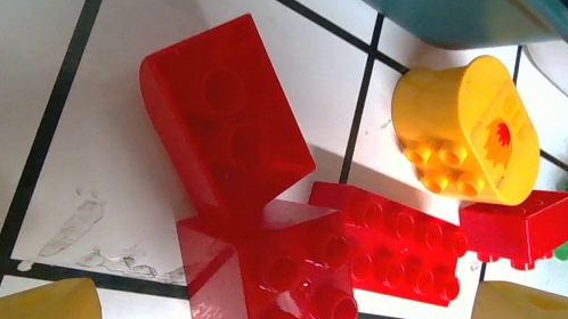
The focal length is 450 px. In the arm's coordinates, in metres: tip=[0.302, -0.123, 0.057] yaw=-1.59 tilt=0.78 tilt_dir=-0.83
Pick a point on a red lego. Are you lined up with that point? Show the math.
Red lego: at (272, 278)
Where the gripper would land, going straight down: (256, 289)
Error right in the image ≈ 0.003 m
Error up in the image ≈ 0.002 m
Image right, in the arm's axes = (cos(yaw), sin(yaw)) = (cos(-1.59), sin(-1.59)) = (-0.019, -1.000)
Image up, in the arm's axes = (-sin(yaw), cos(yaw)) = (1.000, -0.019)
Move = error right * image right + error up * image up = 0.003 * (-0.019, -1.000) + 0.002 * (1.000, -0.019) = (0.002, -0.003) m
New position = tip + move = (0.302, -0.123) + (0.002, -0.003) = (0.304, -0.126) m
Length of the move = sqrt(0.002^2 + (-0.003)^2) = 0.004 m
Lined up (within 0.02 m)? 0.004 < 0.02, so yes
